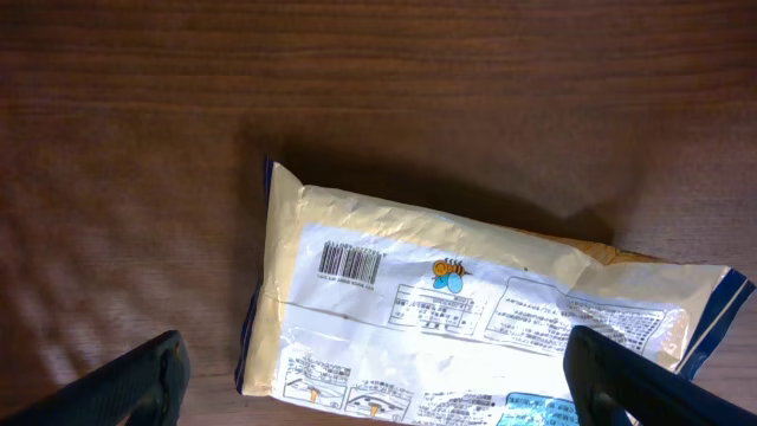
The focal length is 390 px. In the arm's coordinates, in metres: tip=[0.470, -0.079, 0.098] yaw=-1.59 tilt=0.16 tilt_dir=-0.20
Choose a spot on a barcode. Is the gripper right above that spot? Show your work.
Barcode: at (348, 260)
Where the gripper would land: (373, 244)
Gap right in the image ≈ -0.011 m
Gap up in the image ≈ -0.007 m
Image right, in the arm's axes = (cos(yaw), sin(yaw)) = (cos(-1.59), sin(-1.59)) = (-0.019, -1.000)
Image up, in the arm's axes = (-sin(yaw), cos(yaw)) = (1.000, -0.019)
Move = gap right × image right + gap up × image up = -0.011 × (-0.019, -1.000) + (-0.007) × (1.000, -0.019) = (-0.007, 0.011) m
New position = tip + move = (0.470, -0.079) + (-0.007, 0.011) = (0.463, -0.068) m
Length of the move = √((-0.007)² + 0.011²) = 0.013 m
Lined up (within 0.02 m)? 0.013 < 0.02, so yes
